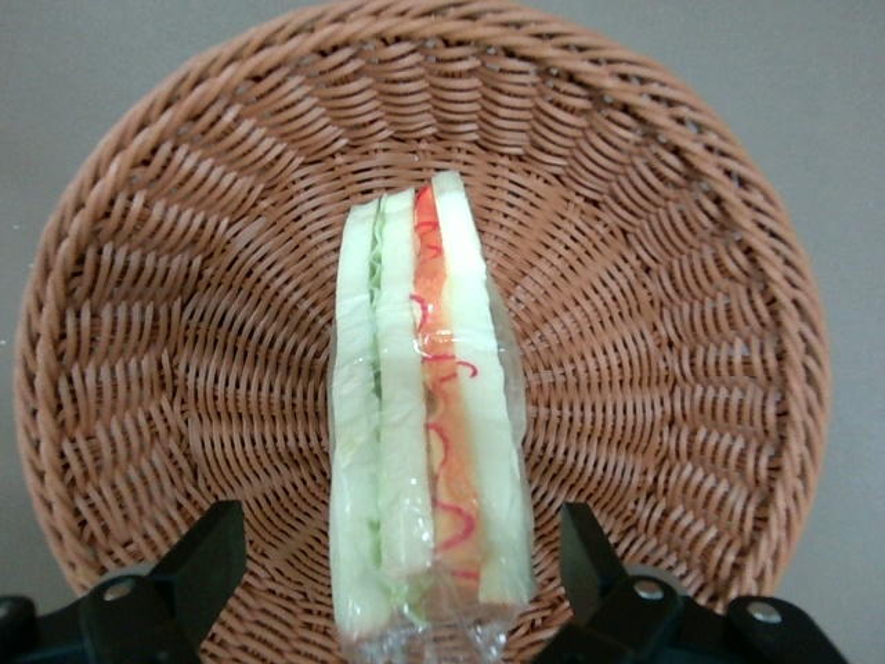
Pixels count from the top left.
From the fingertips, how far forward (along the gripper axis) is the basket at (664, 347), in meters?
About 0.075 meters.
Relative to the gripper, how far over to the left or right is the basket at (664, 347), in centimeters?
Right: 10.7 centimeters.
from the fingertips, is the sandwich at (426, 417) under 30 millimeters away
Nope.
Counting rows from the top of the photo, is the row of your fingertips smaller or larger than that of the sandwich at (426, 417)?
Larger.
